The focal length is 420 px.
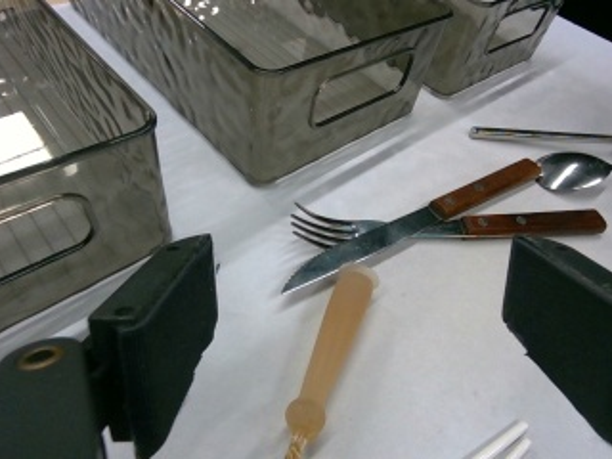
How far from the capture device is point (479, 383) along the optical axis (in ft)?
0.617

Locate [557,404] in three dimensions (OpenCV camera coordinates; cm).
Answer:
(11.7, 8.2, 18.6)

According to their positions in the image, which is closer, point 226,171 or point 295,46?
point 226,171

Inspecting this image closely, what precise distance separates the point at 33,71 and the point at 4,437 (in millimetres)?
303

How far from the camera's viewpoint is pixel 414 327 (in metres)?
0.202

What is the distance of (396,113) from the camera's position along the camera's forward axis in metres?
0.296

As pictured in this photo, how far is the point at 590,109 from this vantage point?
1.162ft

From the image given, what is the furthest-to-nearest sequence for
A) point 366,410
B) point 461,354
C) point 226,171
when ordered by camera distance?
point 226,171
point 461,354
point 366,410

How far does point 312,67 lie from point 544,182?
18.6cm

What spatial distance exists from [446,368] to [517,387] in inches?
1.37

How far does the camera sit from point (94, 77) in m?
0.191

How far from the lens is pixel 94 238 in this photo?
0.571ft

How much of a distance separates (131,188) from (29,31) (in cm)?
15.9

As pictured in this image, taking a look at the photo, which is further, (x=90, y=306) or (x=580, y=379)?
(x=90, y=306)

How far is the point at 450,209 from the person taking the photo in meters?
0.240

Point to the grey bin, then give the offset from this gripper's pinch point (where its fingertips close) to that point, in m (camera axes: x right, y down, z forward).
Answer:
[8,182], offset (-0.108, -0.022, 0.021)

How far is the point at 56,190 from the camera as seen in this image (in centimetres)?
14.6

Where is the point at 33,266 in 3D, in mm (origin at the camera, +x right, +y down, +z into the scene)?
(-104, 14, 164)
